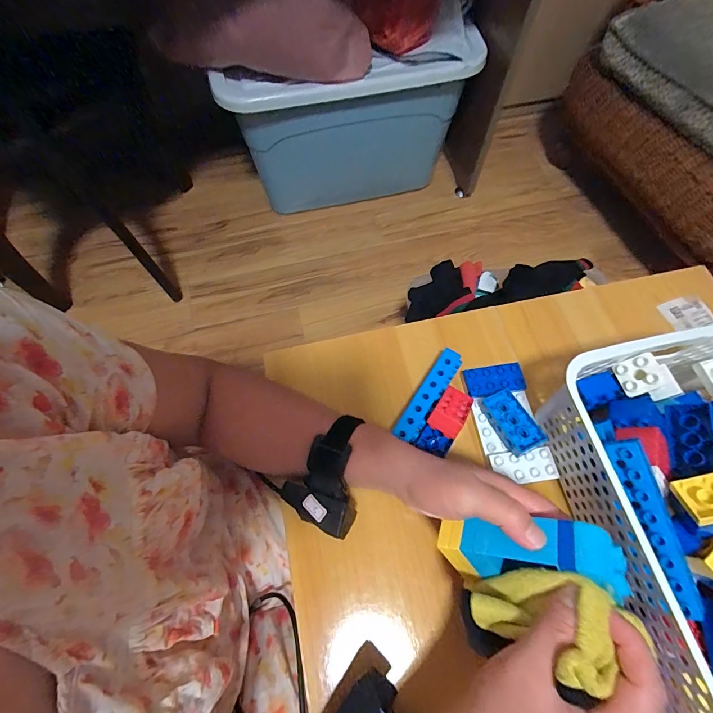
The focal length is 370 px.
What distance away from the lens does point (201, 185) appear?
122.5 cm

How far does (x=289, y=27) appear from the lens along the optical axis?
723 millimetres

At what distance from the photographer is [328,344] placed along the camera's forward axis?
459mm

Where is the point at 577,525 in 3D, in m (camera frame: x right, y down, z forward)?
(0.151, 0.115, 0.253)

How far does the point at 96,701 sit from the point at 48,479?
130 mm

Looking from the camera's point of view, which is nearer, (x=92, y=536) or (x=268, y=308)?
(x=92, y=536)

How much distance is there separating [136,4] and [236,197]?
605mm

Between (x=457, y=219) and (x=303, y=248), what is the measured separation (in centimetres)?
49.6

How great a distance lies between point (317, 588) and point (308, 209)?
111.9 centimetres

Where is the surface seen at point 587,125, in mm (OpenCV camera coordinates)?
(654, -654, 1049)

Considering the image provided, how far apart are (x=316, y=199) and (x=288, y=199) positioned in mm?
89

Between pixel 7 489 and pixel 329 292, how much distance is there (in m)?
0.914

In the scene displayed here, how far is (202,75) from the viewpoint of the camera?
2.627 ft

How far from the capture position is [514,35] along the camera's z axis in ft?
2.796

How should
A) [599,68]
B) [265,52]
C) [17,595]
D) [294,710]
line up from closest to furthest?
[17,595] → [294,710] → [265,52] → [599,68]

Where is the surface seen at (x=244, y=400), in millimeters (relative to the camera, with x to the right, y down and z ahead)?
(-112, 43, 370)

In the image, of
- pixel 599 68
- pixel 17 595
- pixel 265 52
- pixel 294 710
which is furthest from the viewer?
pixel 599 68

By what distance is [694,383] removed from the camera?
375mm

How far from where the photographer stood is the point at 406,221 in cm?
115.8

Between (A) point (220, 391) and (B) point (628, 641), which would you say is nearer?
(B) point (628, 641)

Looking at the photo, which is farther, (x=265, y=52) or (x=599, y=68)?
(x=599, y=68)

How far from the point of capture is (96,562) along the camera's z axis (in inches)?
8.48

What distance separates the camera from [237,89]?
0.821 metres
